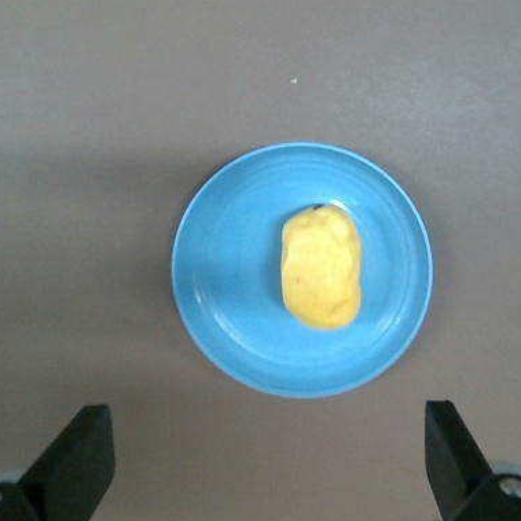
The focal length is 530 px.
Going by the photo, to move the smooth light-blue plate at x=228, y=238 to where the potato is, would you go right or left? right
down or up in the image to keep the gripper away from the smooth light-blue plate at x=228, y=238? down
